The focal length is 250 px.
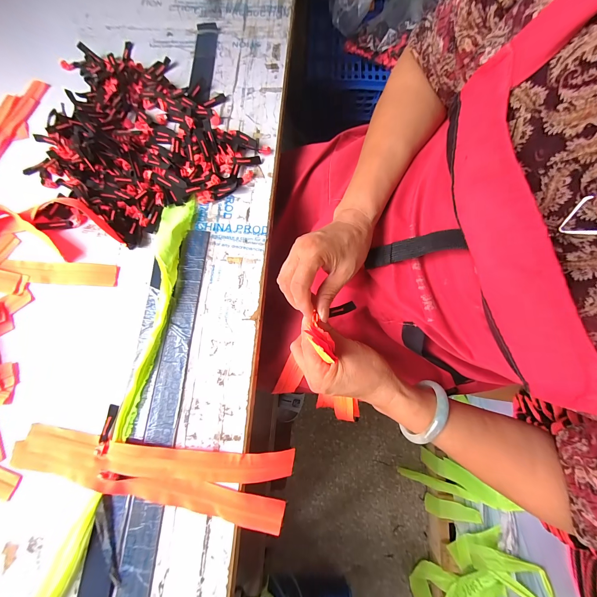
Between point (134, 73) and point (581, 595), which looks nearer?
point (134, 73)

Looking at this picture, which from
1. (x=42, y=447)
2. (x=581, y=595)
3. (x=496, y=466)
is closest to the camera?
(x=496, y=466)

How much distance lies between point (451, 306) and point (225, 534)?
37.1cm

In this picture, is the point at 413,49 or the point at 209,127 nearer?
the point at 413,49

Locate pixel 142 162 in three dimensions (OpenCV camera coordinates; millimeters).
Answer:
(-240, -210, 386)

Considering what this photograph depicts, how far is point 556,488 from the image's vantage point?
0.786 feet

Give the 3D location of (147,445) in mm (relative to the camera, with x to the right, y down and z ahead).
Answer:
(-189, 184, 314)

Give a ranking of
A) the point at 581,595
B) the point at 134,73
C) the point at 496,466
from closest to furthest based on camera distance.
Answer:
the point at 496,466, the point at 134,73, the point at 581,595

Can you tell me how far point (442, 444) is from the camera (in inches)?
10.56

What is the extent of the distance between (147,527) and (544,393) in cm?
43.6

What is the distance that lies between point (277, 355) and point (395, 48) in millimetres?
790

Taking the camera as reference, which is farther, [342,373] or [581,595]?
[581,595]

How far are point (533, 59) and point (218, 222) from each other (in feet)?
1.165

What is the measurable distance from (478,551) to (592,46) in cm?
106.0

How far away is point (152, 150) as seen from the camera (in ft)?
1.326

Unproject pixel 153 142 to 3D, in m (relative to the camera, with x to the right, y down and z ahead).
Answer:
(-0.241, -0.259, 0.417)

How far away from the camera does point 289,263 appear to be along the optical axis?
0.878ft

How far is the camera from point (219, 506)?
304 mm

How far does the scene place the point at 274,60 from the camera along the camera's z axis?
44.4 cm

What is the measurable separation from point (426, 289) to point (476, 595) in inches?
41.45

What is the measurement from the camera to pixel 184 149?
396 millimetres

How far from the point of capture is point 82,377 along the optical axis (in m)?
0.344

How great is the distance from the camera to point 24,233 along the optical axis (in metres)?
0.385
